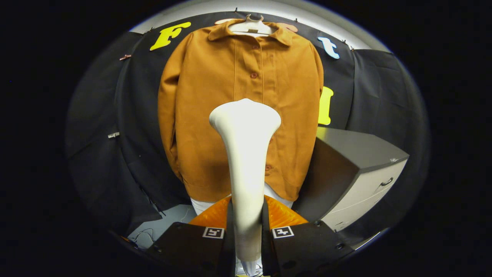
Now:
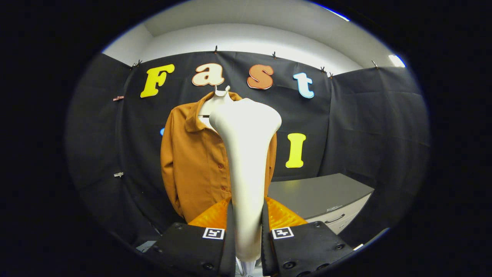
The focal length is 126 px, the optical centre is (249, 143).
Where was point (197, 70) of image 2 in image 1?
[216, 23]
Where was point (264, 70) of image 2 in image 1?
[288, 27]
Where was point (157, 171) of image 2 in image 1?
[156, 127]
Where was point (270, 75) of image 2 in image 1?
[295, 32]
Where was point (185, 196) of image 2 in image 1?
[189, 132]
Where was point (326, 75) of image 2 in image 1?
[348, 47]
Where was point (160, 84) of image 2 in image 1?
[173, 36]
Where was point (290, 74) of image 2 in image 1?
[315, 36]
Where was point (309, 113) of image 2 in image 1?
[335, 72]
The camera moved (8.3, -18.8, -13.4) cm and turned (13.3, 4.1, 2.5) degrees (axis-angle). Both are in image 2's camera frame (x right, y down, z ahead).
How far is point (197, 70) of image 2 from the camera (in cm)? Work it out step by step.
Match in image 1: (216, 23)
Lens distortion: too large to triangulate
Depth by eye ≈ 69.7 cm
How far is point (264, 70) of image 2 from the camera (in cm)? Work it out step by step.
Match in image 1: (288, 27)
Lens distortion: too large to triangulate
Depth by eye ≈ 79.4 cm
